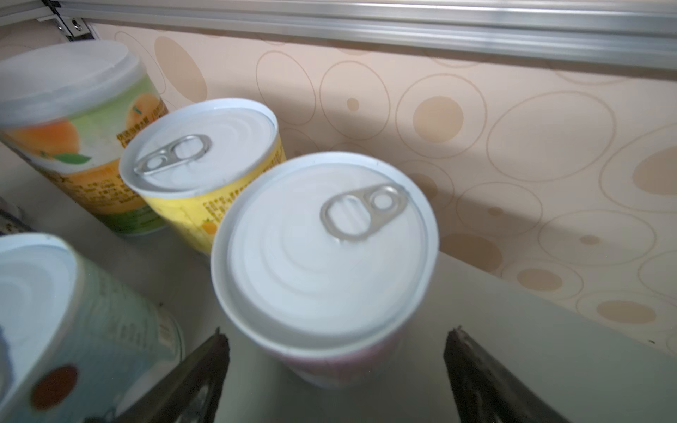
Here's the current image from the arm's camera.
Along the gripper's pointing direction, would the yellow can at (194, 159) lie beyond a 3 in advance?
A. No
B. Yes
A
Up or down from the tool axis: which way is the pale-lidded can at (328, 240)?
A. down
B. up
B
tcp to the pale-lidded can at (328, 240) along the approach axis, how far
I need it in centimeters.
0.5 cm
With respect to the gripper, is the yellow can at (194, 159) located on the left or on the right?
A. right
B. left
B
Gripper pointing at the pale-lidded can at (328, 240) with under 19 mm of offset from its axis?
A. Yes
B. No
B
